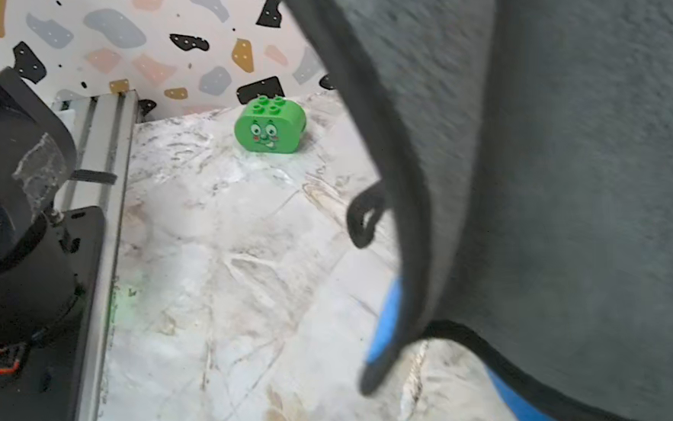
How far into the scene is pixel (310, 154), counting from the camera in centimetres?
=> 48.9 centimetres
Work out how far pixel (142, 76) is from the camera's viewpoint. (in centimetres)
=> 60.1 centimetres
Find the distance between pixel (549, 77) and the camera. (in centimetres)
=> 10.2 centimetres
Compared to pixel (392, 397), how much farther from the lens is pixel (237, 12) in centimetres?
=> 28.1 centimetres
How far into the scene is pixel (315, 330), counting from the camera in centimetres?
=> 34.1 centimetres
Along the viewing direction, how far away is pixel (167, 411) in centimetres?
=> 30.9 centimetres
